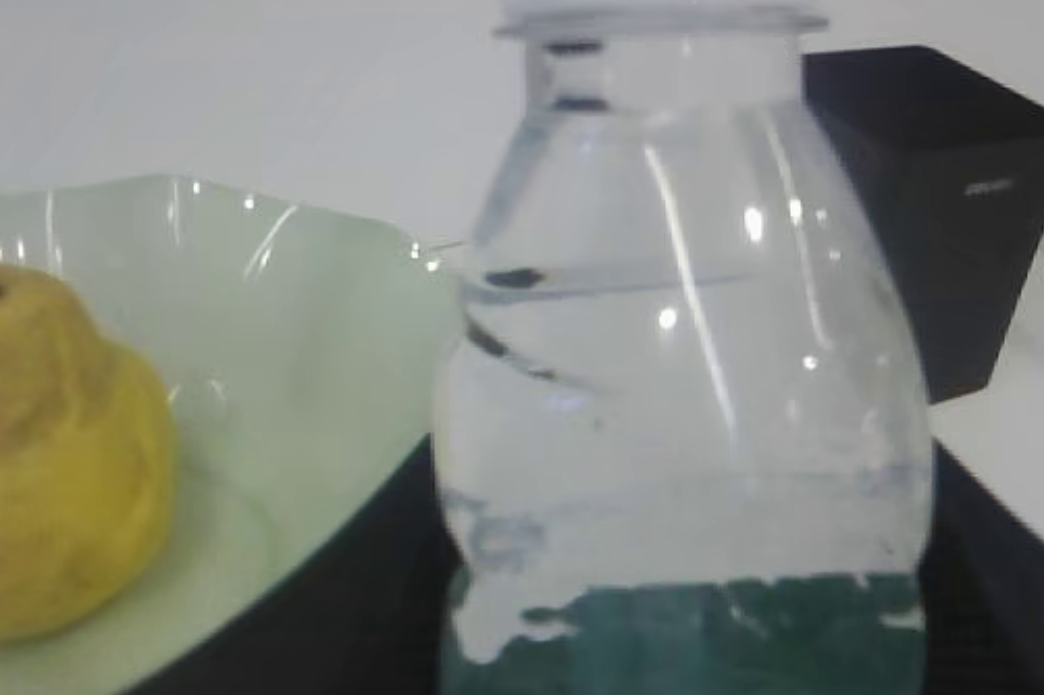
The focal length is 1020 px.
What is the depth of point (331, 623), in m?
0.08
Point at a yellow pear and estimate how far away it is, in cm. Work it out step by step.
Location: (86, 433)
Opposite edges: (86, 313), (86, 612)
Size in the image = 612 - 313 = 299 px
True size ≈ 6.4 cm
Depth = focal length × true size / size in the image = 1020 × 6.4 / 299 = 21.8 cm
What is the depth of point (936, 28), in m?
0.70
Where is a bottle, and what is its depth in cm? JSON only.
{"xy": [683, 438], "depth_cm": 9.1}
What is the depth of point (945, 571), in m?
0.09
